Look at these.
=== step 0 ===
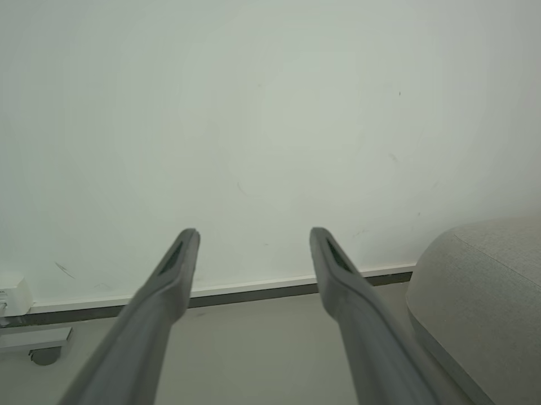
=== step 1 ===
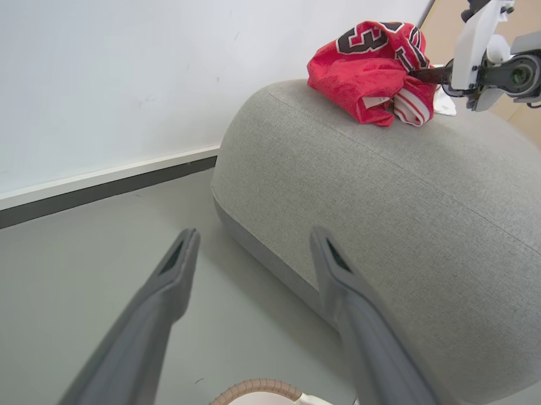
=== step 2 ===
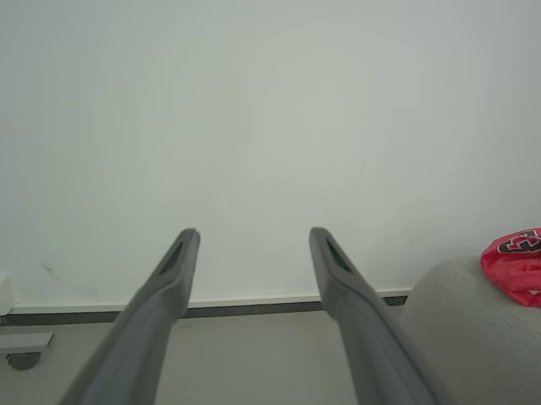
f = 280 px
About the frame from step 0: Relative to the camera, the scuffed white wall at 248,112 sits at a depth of 0.638 m.
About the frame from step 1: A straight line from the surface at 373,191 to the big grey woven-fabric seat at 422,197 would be 0.054 m long.
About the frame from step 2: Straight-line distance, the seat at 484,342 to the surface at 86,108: 0.871 m.
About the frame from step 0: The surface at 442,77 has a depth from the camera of 0.722 m.
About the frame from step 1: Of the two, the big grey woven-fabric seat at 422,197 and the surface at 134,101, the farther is the surface at 134,101.
